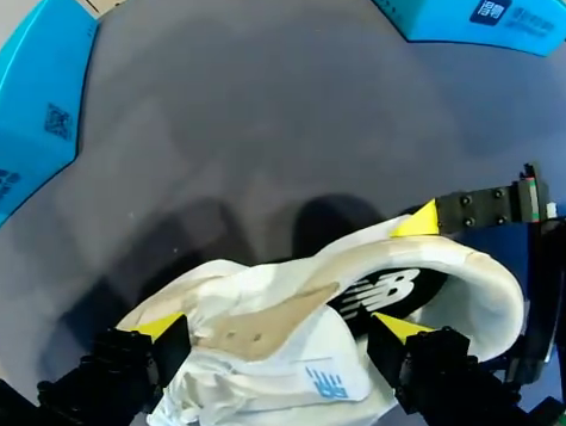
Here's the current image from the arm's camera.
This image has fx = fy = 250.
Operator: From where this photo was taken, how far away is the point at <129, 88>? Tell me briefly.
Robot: It's about 0.23 metres away.
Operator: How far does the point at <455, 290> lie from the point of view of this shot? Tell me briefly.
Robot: Maybe 0.12 metres.
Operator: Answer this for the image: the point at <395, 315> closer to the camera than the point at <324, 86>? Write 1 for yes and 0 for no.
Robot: 1
